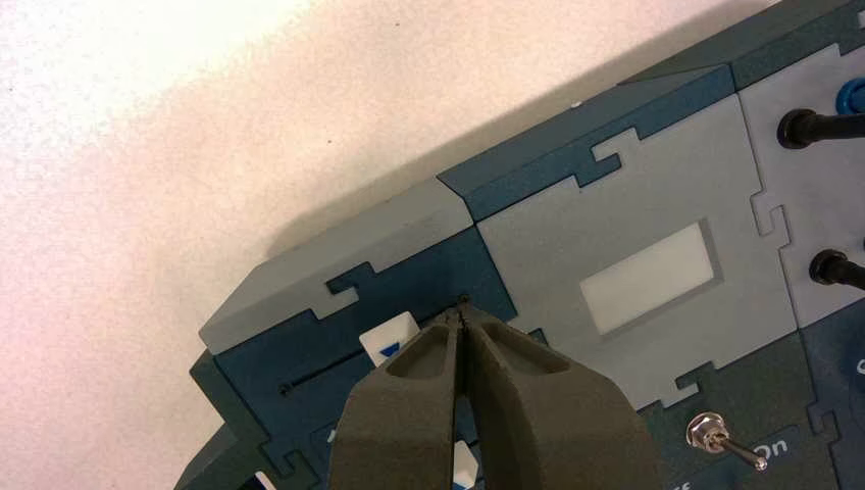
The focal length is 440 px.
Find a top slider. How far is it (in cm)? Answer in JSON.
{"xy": [388, 340], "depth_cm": 14.6}
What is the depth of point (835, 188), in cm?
15.9
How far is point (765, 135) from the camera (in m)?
0.151
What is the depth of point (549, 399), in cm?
7.7
